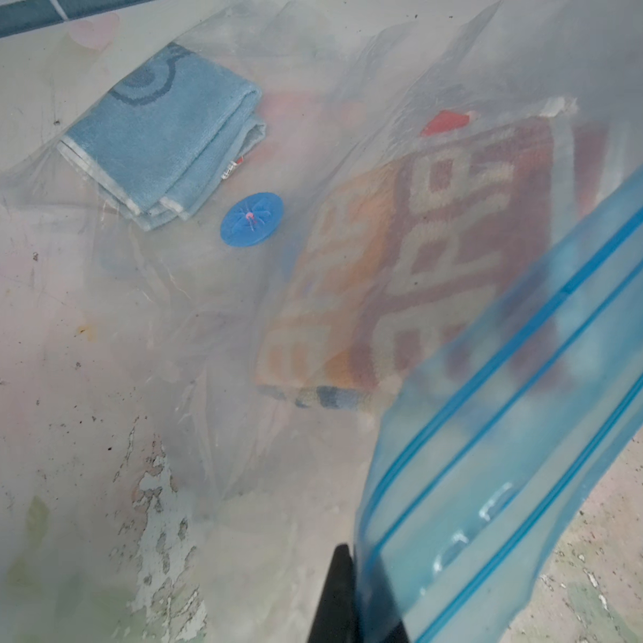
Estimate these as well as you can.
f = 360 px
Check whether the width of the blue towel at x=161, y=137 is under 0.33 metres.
Yes.
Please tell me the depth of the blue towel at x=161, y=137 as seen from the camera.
Approx. 0.292 metres.
